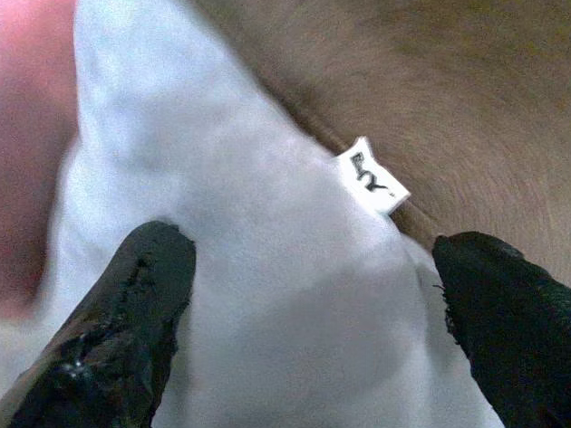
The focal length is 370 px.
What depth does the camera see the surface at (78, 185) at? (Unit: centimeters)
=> 10.7 centimeters.
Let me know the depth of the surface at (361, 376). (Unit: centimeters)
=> The depth is 9.6 centimeters.
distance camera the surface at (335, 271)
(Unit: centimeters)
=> Estimated at 9.8 centimeters.
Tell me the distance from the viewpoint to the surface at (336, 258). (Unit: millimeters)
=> It's about 99 millimeters away.
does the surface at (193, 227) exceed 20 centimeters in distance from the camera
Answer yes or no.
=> No
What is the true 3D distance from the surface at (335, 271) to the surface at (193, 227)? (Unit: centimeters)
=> Just about 3.9 centimeters.
